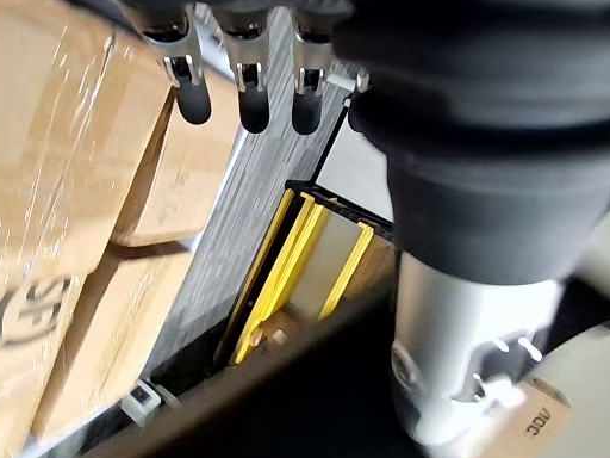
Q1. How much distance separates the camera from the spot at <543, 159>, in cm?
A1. I'd estimate 6.7 centimetres.

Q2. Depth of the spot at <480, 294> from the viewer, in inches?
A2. Its depth is about 4.2 inches.

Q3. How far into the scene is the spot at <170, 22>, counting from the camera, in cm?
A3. It's 10.2 centimetres away.

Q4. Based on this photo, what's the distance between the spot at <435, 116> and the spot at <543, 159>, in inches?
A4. Looks like 0.8 inches.

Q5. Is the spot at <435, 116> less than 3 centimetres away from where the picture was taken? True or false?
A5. false

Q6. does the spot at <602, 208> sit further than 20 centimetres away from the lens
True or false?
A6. false

